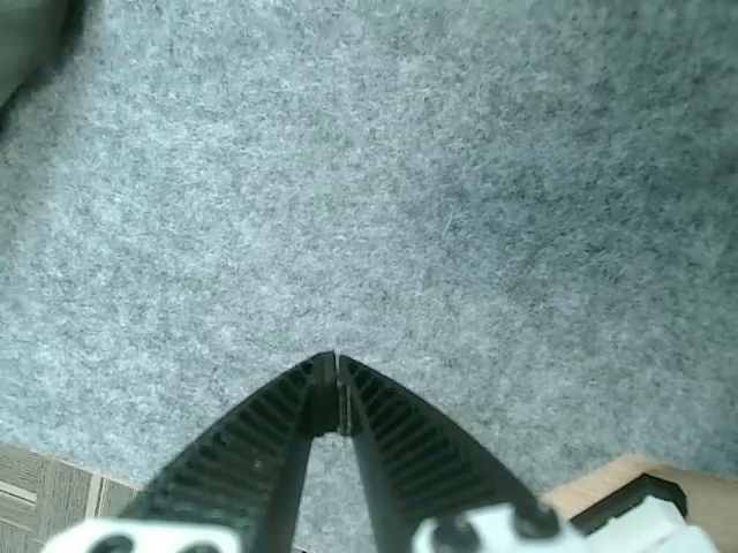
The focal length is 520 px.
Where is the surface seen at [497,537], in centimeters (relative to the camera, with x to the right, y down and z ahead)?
(1.8, 3.6, 7.3)

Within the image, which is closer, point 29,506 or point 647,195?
point 647,195

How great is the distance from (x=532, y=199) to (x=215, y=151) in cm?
10.8

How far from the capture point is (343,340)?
19.2 cm

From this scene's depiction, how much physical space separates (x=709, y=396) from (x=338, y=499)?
141 millimetres

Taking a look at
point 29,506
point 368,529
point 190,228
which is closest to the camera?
point 190,228

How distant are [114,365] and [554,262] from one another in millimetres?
172

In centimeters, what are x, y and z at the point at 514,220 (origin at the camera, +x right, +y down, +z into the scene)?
(4.9, -1.9, 17.1)

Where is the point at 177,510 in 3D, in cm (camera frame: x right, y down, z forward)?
(-2.9, 3.6, 8.1)

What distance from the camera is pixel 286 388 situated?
0.389 feet

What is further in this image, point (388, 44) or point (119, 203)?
point (119, 203)

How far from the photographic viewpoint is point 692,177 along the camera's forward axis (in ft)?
0.52

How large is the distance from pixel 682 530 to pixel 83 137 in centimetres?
24.9

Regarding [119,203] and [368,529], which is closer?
[119,203]

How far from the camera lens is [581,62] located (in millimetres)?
156

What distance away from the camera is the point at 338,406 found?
0.407ft

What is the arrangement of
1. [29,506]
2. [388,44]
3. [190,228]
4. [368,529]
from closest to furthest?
[388,44]
[190,228]
[368,529]
[29,506]

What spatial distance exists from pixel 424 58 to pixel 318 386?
0.11m

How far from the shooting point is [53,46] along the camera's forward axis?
0.17 metres

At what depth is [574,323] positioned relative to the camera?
0.18 m

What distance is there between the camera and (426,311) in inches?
7.24

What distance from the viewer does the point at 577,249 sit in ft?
0.56

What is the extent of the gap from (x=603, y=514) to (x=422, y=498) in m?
0.14
